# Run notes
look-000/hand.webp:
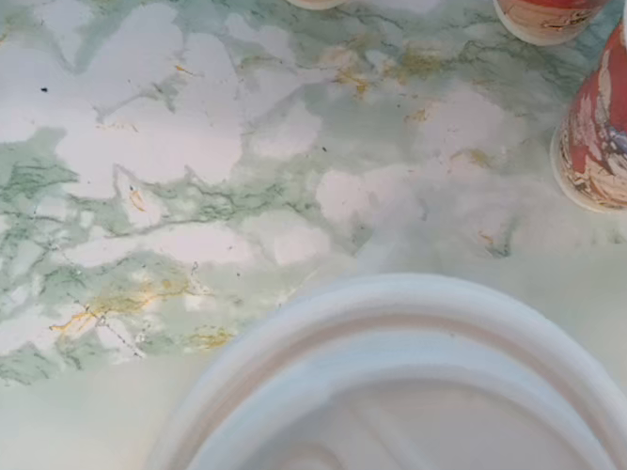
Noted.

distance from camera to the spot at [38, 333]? 0.347 meters
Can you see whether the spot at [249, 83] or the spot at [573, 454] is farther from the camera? the spot at [249, 83]
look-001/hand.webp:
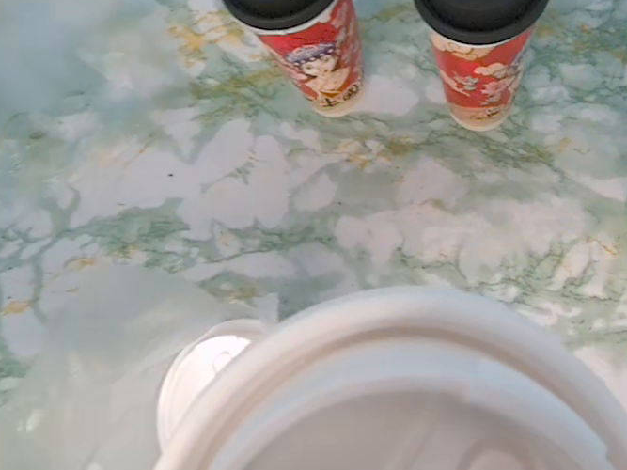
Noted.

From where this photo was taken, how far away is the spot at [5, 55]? 0.646 meters
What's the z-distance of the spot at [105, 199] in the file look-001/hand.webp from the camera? 0.583 meters
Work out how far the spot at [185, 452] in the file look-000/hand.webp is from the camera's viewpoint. 0.106 meters
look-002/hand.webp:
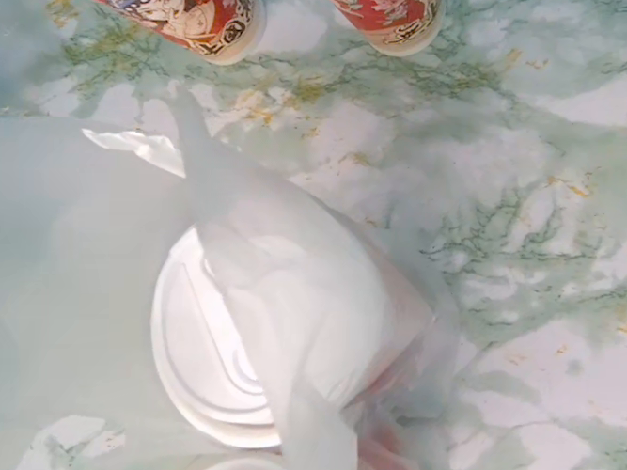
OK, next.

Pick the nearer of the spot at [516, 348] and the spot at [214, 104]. the spot at [516, 348]
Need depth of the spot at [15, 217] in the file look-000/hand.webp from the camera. 0.356 meters
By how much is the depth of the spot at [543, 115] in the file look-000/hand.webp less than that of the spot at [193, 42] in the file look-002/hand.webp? 0.078 meters
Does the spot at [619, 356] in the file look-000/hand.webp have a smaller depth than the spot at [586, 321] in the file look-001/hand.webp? yes
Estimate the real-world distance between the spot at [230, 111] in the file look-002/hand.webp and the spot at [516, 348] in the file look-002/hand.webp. 0.242 meters
